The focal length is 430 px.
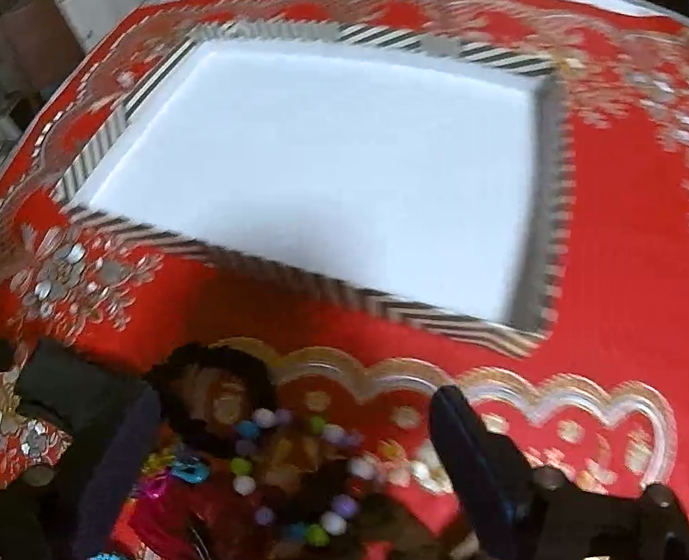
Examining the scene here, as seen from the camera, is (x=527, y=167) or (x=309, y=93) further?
(x=309, y=93)

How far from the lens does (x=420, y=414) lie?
8.11 inches

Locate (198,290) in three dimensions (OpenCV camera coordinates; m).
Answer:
(-0.089, 0.006, 0.250)

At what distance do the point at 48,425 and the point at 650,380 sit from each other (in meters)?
0.368

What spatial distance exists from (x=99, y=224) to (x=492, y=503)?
292mm

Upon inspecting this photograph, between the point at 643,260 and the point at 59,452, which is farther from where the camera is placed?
the point at 643,260

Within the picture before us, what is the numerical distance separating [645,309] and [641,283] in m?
0.018

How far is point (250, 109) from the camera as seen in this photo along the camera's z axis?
322mm

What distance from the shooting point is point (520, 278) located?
0.762 ft

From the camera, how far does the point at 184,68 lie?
1.161ft

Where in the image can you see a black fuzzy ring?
[211,392]

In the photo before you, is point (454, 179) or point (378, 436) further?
point (454, 179)

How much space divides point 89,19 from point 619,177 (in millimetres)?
1055

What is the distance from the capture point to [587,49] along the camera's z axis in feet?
1.128

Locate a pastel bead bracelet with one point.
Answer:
[313,532]

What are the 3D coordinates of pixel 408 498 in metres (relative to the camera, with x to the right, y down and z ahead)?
(0.033, 0.104, 0.186)

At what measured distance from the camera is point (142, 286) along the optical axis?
0.255 metres

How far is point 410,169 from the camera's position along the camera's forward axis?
276mm

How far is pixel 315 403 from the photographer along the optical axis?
0.213 m
